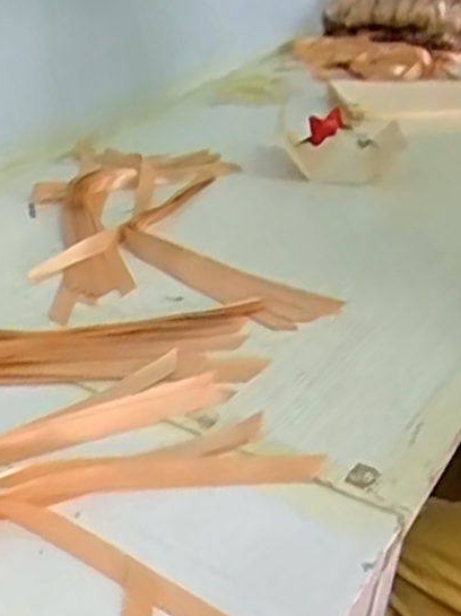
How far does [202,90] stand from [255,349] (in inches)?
31.39

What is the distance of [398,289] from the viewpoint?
37.76 inches

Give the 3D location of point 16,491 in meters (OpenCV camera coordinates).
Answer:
(-0.151, 0.129, 0.570)

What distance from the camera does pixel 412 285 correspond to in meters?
0.955

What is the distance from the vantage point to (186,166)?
1117mm

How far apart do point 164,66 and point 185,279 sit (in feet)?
2.577

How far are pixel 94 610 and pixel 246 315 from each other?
1.219 feet

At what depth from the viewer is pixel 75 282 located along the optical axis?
2.775 feet

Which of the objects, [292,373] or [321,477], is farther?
[292,373]

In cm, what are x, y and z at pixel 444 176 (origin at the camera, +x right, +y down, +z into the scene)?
(25.9, -15.7, 102.8)

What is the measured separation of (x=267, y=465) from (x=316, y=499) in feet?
0.169

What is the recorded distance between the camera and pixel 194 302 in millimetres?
834

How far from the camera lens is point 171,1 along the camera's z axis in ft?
4.891

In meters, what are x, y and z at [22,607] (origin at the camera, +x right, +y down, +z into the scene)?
(-0.131, 0.187, 0.499)

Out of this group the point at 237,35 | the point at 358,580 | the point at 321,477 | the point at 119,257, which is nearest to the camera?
the point at 358,580

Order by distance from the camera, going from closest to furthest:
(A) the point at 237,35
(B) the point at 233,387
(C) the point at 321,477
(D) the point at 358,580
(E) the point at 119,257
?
1. (D) the point at 358,580
2. (C) the point at 321,477
3. (B) the point at 233,387
4. (E) the point at 119,257
5. (A) the point at 237,35

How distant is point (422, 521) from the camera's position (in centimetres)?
85.7

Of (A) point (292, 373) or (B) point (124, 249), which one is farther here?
(B) point (124, 249)

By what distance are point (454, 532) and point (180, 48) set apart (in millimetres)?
1035

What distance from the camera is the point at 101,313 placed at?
0.804 m

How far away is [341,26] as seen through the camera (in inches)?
64.61

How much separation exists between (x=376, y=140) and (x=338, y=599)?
0.729 m

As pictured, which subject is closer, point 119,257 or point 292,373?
point 292,373
